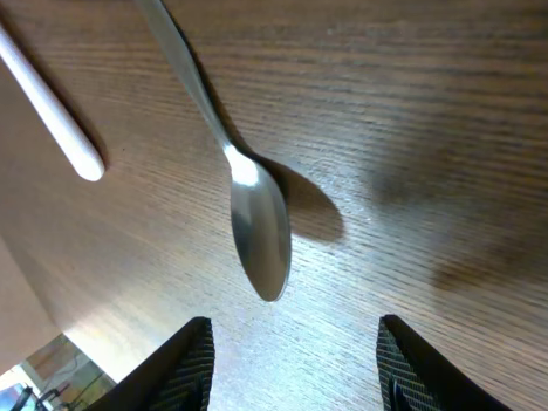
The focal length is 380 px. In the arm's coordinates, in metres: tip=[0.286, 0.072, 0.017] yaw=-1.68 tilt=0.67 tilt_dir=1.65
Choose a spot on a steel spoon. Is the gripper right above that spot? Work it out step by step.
Steel spoon: pixel (257, 199)
Going straight down, the gripper lands at: (347, 279)
Error right in the picture ≈ -0.030 m
Error up in the picture ≈ 0.018 m
Picture right, in the arm's axes = (cos(yaw), sin(yaw)) = (cos(-1.68), sin(-1.68)) = (-0.109, -0.994)
Picture up, in the arm's axes = (-sin(yaw), cos(yaw)) = (0.994, -0.109)
Move = error right * picture right + error up * picture up = -0.030 * (-0.109, -0.994) + 0.018 * (0.994, -0.109) = (0.021, 0.028) m
New position = tip + move = (0.286, 0.072) + (0.021, 0.028) = (0.307, 0.100) m
Length of the move = sqrt(0.021^2 + 0.028^2) = 0.035 m
Lined up (within 0.02 m)? 0.035 >= 0.02, so no
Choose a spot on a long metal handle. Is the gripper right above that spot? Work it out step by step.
Long metal handle: pixel (165, 32)
Going straight down, the gripper lands at: (347, 279)
Error right in the picture ≈ -0.065 m
Error up in the picture ≈ 0.061 m
Picture right, in the arm's axes = (cos(yaw), sin(yaw)) = (cos(-1.68), sin(-1.68)) = (-0.109, -0.994)
Picture up, in the arm's axes = (-sin(yaw), cos(yaw)) = (0.994, -0.109)
Move = error right * picture right + error up * picture up = -0.065 * (-0.109, -0.994) + 0.061 * (0.994, -0.109) = (0.068, 0.058) m
New position = tip + move = (0.286, 0.072) + (0.068, 0.058) = (0.354, 0.130) m
Length of the move = sqrt(0.068^2 + 0.058^2) = 0.089 m
Lined up (within 0.02 m)? 0.089 >= 0.02, so no
